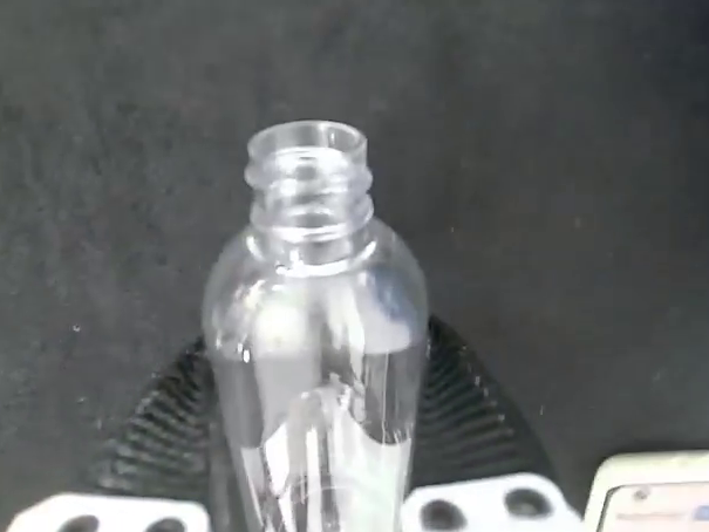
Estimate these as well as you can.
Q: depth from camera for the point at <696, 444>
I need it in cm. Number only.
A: 17.3
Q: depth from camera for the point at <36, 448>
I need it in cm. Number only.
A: 16.7
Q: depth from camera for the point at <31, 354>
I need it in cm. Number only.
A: 15.4
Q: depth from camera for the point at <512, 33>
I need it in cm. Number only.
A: 12.4
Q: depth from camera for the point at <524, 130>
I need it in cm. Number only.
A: 13.3
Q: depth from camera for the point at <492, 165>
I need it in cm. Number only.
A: 13.6
